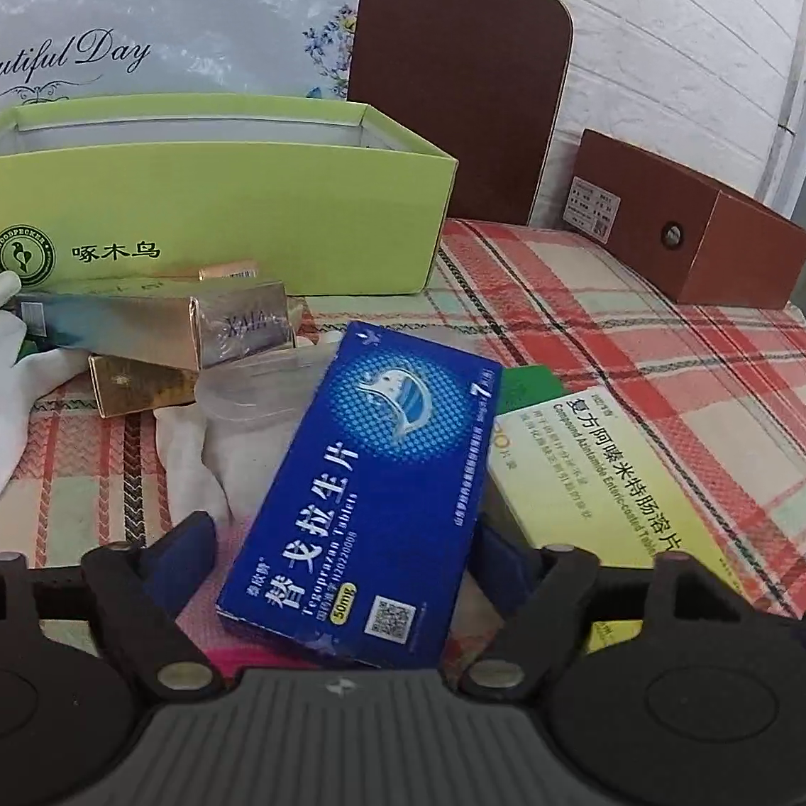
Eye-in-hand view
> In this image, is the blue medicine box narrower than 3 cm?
no
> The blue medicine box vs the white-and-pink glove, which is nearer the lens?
the blue medicine box
